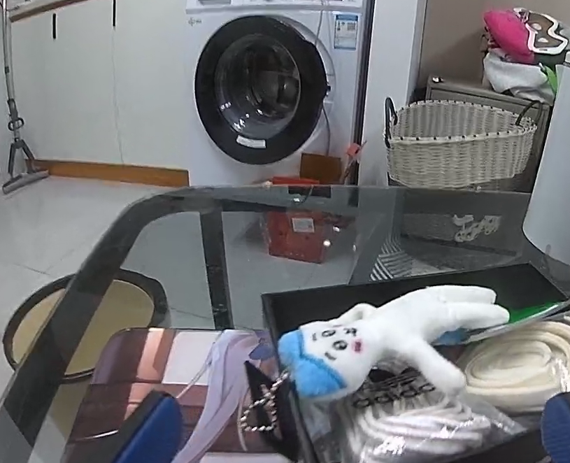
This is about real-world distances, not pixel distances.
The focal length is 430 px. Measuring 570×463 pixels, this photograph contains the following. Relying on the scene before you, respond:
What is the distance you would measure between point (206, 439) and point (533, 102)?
1419mm

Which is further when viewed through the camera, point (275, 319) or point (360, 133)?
point (360, 133)

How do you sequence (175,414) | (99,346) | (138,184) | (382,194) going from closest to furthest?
(175,414)
(99,346)
(382,194)
(138,184)

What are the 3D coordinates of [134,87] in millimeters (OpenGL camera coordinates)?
(-636, 592, -1633)

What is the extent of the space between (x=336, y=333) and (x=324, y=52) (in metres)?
1.219

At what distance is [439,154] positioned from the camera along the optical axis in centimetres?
101.3

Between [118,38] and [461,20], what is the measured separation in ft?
4.595

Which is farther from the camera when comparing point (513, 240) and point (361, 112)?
point (361, 112)

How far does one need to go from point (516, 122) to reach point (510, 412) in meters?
1.329

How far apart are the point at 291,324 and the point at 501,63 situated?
4.712 feet

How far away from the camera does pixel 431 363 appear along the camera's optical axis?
15.7 centimetres

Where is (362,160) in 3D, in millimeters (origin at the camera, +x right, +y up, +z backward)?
(251, 236, -1387)

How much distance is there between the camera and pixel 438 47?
1.589 metres

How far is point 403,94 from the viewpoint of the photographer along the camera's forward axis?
125.5cm

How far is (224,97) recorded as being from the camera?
55.25 inches

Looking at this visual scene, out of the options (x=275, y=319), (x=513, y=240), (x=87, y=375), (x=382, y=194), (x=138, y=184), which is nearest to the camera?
(x=275, y=319)

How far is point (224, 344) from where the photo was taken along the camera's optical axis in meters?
0.298

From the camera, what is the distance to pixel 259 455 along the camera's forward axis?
215 millimetres

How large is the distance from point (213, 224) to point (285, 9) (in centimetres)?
97.3

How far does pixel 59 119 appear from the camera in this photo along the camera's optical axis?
6.059ft

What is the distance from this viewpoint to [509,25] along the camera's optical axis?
4.037 ft

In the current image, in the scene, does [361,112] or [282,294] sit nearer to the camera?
[282,294]

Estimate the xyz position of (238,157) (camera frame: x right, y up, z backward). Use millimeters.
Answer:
(-157, 247, -1410)
